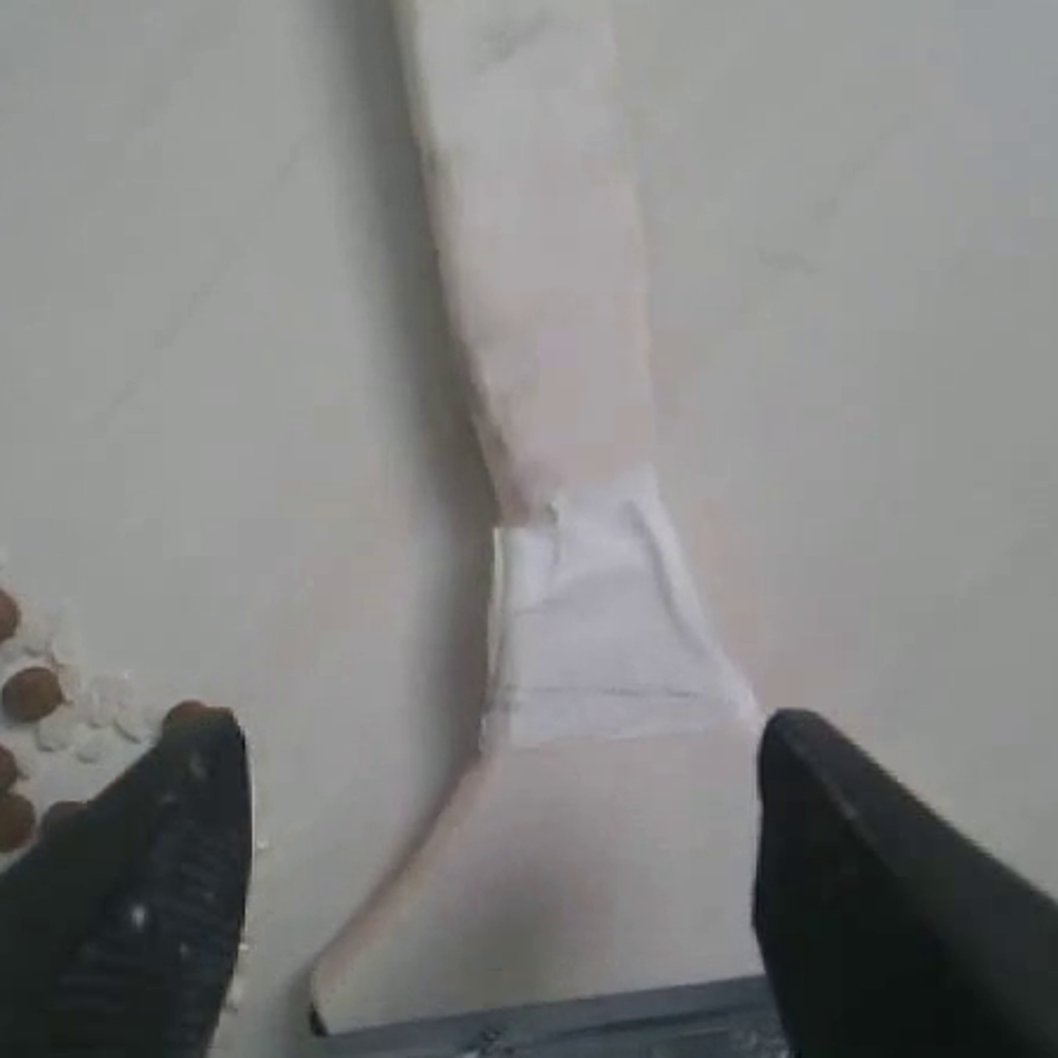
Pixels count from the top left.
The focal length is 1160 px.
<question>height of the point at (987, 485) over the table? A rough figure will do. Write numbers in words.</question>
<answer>zero centimetres</answer>
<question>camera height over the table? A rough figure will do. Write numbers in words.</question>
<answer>sixteen centimetres</answer>
